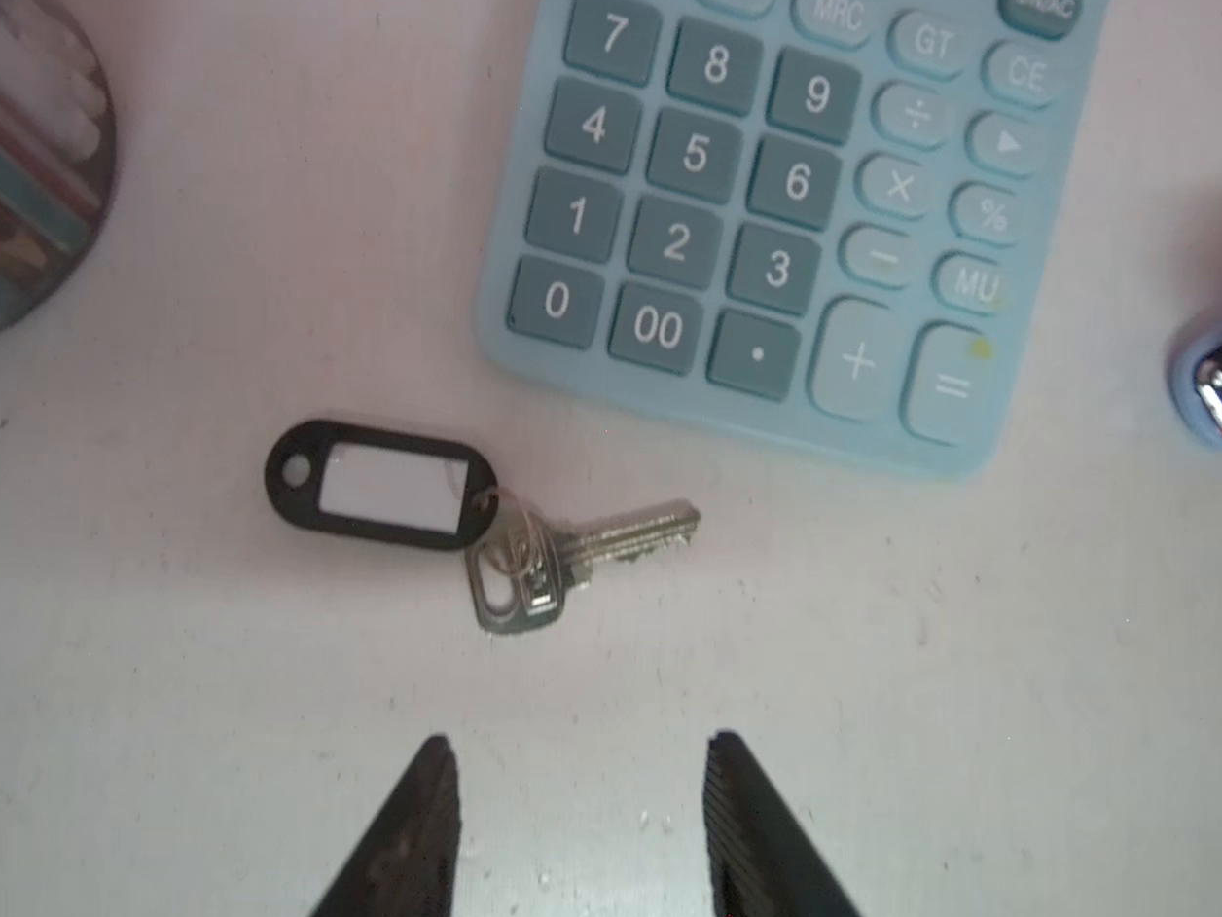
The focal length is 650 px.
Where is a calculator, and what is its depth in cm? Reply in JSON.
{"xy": [813, 52], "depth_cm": 13.6}
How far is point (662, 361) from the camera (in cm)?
13.7
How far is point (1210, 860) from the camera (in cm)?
16.0
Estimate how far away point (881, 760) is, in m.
0.152
